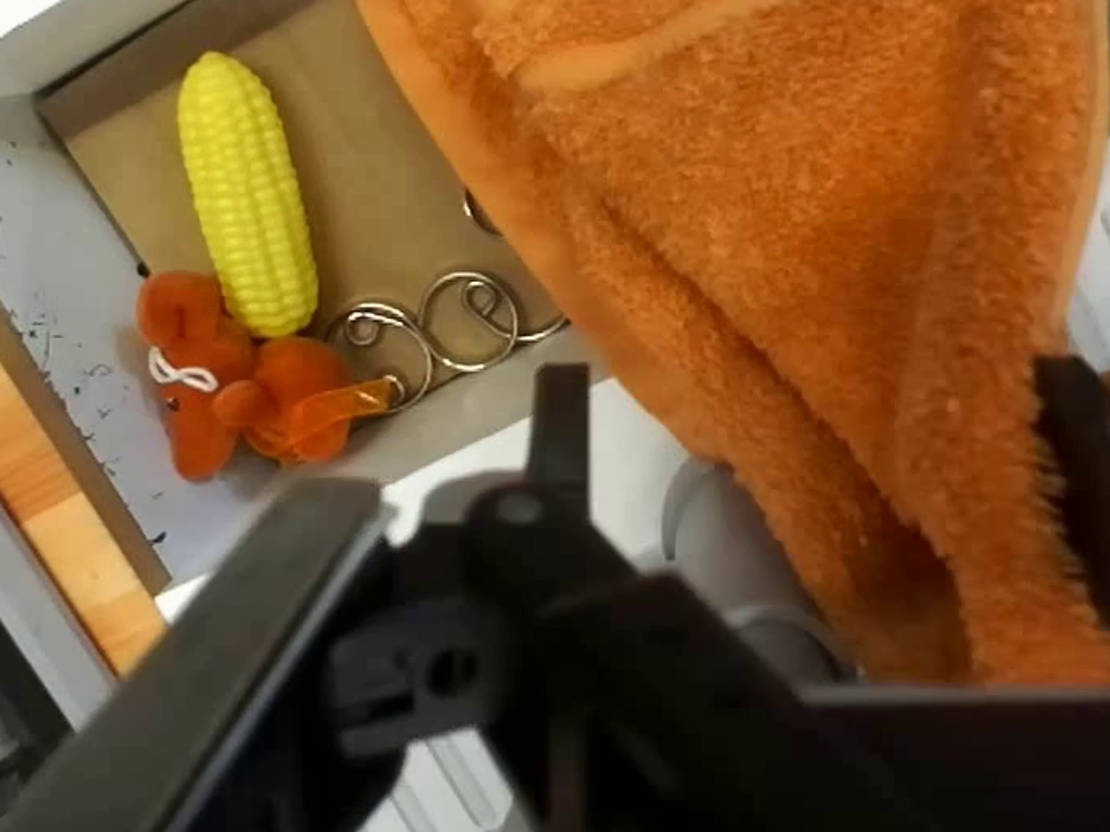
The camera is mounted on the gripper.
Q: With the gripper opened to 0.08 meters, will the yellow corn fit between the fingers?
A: Yep.
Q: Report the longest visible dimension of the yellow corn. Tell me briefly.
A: Best guess, 0.093 meters.
